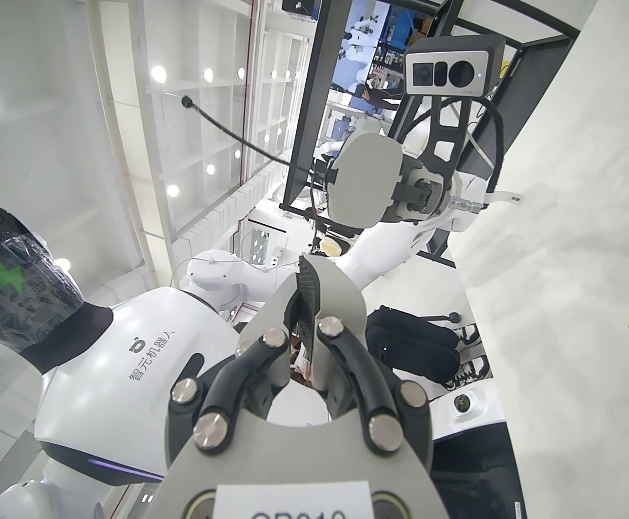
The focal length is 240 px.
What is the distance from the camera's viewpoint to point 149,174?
8.849 feet

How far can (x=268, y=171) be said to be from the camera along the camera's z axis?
5396 mm

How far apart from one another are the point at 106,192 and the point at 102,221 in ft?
1.185

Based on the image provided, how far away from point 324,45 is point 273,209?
190.78 inches

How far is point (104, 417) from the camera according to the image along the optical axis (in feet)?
0.855

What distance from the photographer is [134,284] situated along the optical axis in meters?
3.327

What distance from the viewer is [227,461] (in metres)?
0.054

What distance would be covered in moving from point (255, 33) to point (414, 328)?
5.069m

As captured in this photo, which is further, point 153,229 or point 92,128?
point 153,229

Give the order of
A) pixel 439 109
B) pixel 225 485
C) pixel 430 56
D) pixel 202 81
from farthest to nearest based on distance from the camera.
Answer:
pixel 202 81 > pixel 439 109 > pixel 430 56 > pixel 225 485

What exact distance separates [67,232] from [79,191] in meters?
0.458

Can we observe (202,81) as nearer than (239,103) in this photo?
Yes

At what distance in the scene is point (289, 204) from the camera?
3.450 ft

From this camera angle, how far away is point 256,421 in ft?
0.206

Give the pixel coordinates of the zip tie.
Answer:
[231,133]

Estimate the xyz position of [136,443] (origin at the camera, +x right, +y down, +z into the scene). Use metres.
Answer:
(-0.206, 0.223, 0.265)

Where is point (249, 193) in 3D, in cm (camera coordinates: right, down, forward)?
(-128.2, -131.9, 501.9)

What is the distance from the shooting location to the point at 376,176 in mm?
146
